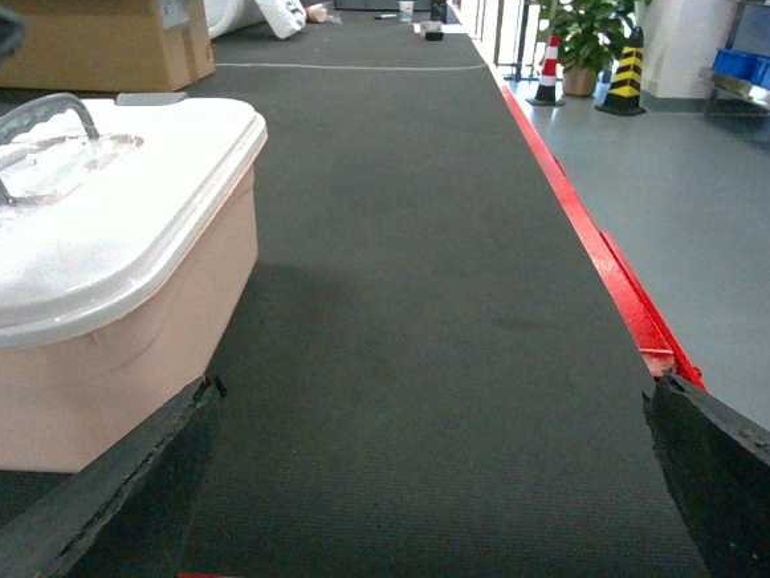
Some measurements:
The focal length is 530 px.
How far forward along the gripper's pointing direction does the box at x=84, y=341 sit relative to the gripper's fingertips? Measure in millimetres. 129 mm
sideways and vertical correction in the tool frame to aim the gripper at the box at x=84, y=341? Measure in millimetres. left by 158 mm, down by 89 mm
